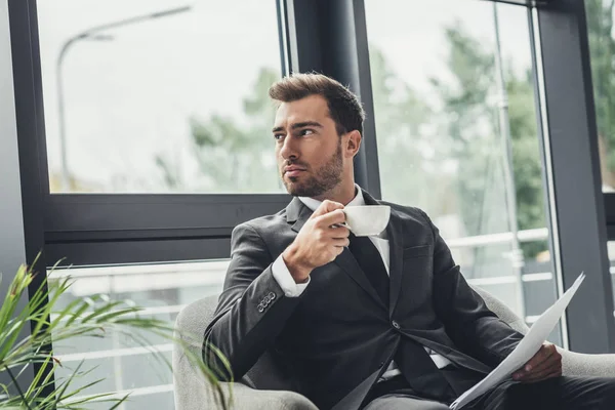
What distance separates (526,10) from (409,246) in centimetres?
180

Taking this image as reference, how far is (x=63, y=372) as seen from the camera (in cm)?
219

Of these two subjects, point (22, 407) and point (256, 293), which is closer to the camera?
point (22, 407)

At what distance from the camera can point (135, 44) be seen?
2.39 meters

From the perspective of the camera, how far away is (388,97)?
295 cm

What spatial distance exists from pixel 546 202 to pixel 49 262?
216 centimetres

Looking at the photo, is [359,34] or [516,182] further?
[516,182]

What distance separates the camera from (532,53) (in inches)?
136

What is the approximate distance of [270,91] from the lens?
2178 millimetres

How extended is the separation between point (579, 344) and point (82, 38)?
7.52 feet

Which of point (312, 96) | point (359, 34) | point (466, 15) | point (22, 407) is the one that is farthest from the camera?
point (466, 15)

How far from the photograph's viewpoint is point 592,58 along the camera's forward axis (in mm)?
3582

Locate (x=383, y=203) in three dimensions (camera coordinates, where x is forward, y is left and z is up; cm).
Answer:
(224, -22, 0)

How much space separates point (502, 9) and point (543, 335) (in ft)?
6.67

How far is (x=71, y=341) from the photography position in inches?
87.1

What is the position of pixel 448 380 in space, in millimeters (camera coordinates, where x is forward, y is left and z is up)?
(1878, -335, -418)

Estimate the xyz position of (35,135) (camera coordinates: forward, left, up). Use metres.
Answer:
(2.02, 0.70, 0.18)

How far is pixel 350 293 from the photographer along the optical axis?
191 cm

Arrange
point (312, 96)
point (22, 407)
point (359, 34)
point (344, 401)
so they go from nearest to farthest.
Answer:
point (22, 407), point (344, 401), point (312, 96), point (359, 34)

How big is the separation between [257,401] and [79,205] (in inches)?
36.4

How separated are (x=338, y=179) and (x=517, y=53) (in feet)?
5.37

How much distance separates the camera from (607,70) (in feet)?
11.9
